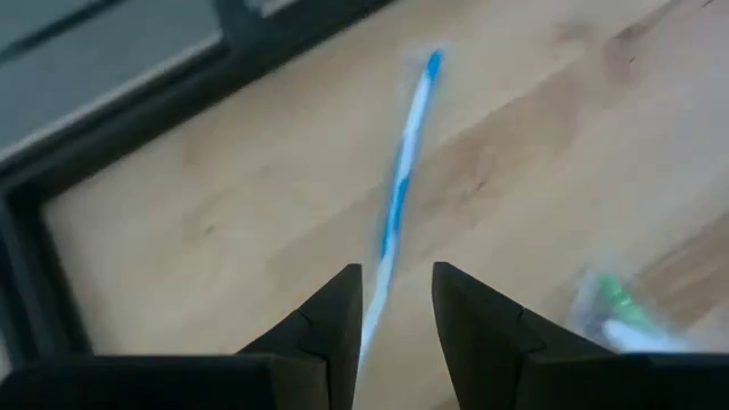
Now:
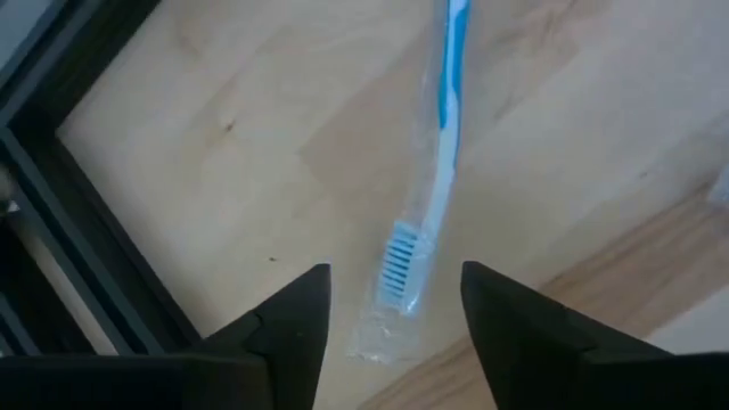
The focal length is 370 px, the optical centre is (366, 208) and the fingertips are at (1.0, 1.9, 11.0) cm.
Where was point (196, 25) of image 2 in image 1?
[207, 146]
